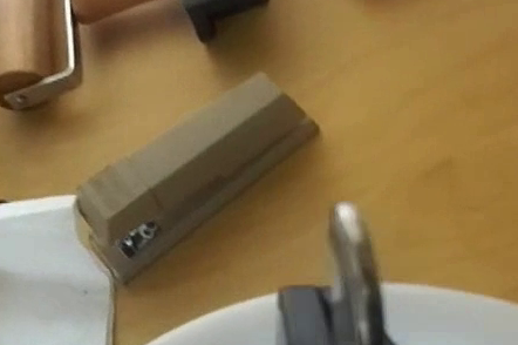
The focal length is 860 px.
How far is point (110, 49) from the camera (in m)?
0.566
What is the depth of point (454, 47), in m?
0.486
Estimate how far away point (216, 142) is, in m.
0.455
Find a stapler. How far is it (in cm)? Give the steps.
Position in the image: (157, 191)
Edge pixels: (163, 135), (220, 208)
Apparent size = sqrt((220 - 163)^2 + (208 - 135)^2) = 93 px
Actual size ≈ 5.1 cm
Depth = focal length * actual size / apparent size = 860 * 5.1 / 93 = 47.2 cm
